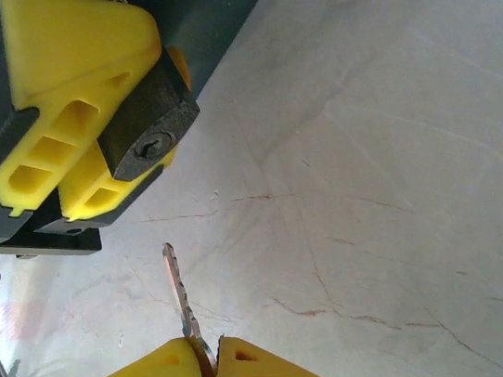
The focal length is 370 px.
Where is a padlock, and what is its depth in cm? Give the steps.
Pixel: (142, 130)
Endpoints: (112, 174), (182, 79)
Apparent size = √((182 − 112)² + (174 − 79)²) = 118 px
True size ≈ 3.2 cm
Distance = focal length × true size ÷ apparent size = 370 × 3.2 ÷ 118 = 10.0 cm
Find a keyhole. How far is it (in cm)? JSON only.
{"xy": [153, 144], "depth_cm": 10.2}
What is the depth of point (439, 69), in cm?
11.6
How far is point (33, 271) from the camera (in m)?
0.42
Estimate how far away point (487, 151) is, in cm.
10.5
